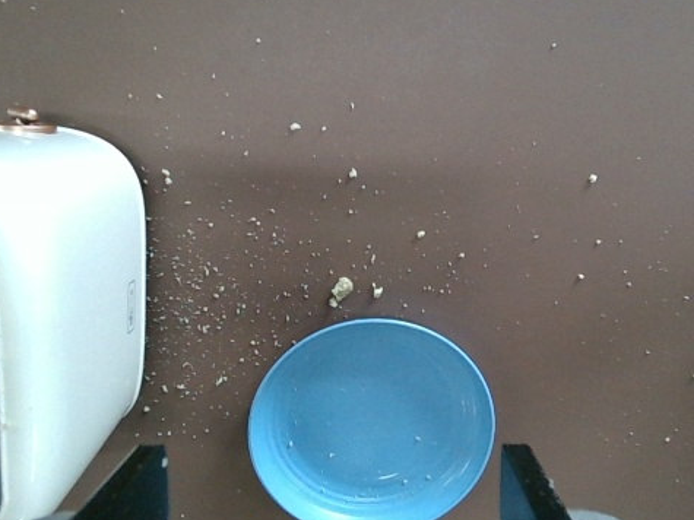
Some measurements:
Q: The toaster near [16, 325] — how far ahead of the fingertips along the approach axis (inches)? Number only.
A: 4.1
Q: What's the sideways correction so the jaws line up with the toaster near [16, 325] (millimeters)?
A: left 159
